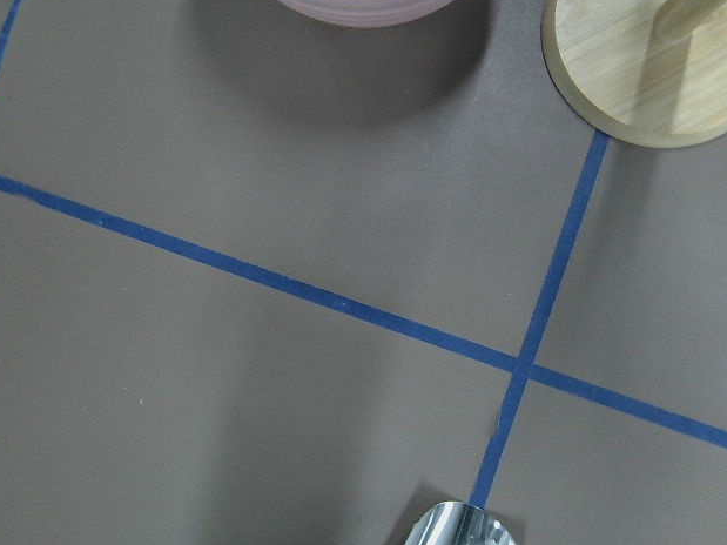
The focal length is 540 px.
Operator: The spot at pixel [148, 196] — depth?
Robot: ~14.0 inches
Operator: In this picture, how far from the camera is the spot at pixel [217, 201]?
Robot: ~13.9 inches
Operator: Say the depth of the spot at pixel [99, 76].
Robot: ~14.2 inches
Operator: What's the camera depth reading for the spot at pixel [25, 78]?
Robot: ~14.3 inches
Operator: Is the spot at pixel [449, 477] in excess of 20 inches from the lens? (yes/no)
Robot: No
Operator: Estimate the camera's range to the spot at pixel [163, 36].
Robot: ~14.3 inches
